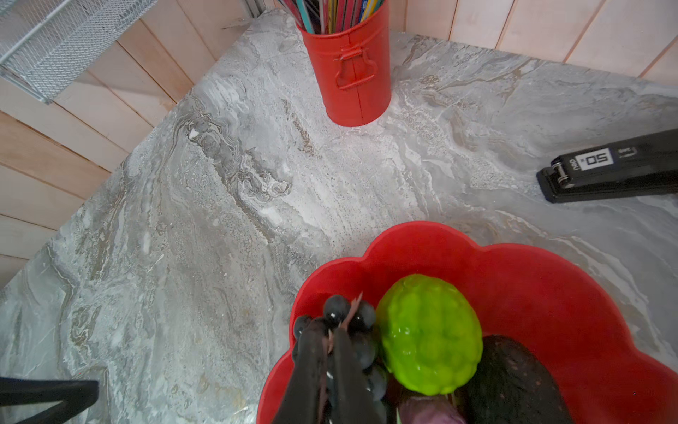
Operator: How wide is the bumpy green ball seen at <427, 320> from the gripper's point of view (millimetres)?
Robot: Best guess: 63 mm.
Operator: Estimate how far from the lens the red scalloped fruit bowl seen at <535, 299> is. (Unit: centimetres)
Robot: Approximately 16.8 cm.
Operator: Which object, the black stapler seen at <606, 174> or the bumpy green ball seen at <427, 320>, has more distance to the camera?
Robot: I think the black stapler.
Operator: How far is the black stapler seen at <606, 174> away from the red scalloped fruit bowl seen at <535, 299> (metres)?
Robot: I get 0.110 m.
